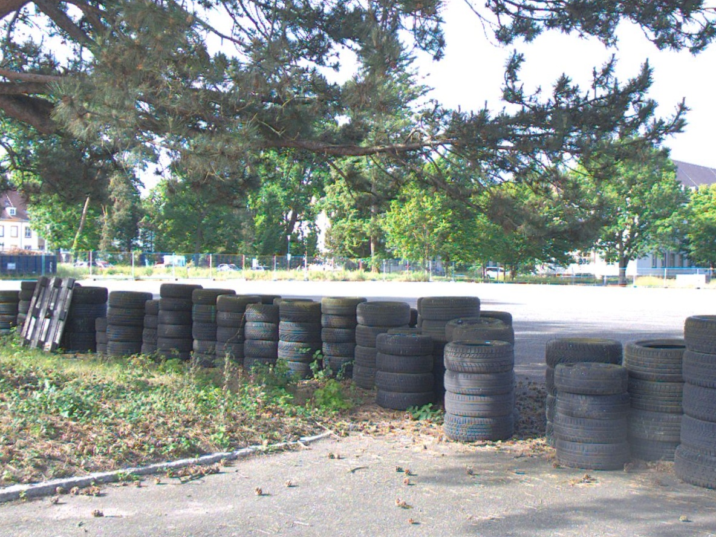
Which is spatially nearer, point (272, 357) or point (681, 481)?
point (681, 481)

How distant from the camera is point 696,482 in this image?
7.06 meters

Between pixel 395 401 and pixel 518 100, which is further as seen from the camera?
pixel 518 100

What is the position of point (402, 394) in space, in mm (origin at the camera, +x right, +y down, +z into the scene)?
(456, 1229, 10003)

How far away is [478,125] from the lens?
1130 cm

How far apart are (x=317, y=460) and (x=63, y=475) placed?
2.03 meters

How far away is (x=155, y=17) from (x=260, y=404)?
4218mm

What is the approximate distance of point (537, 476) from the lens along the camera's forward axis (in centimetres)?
709

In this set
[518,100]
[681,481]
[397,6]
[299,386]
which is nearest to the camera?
[397,6]

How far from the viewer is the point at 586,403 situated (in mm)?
7434

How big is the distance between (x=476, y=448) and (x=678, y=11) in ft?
14.0

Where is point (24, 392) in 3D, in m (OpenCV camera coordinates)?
(-2.85, 1.01, 8.42)

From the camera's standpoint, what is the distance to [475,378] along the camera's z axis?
27.7 feet

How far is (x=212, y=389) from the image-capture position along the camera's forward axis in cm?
1057

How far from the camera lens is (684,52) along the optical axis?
31.8ft

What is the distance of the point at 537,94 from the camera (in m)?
11.4

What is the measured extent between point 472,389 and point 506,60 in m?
4.37

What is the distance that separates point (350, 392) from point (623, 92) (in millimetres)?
4689

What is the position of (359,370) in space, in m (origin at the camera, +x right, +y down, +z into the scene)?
(0.02, 1.17, 11.77)

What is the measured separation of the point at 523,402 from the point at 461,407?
2040 mm

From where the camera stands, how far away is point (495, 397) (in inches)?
335

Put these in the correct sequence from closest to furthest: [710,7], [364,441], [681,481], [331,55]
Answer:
1. [681,481]
2. [364,441]
3. [710,7]
4. [331,55]

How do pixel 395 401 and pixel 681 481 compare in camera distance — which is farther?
pixel 395 401
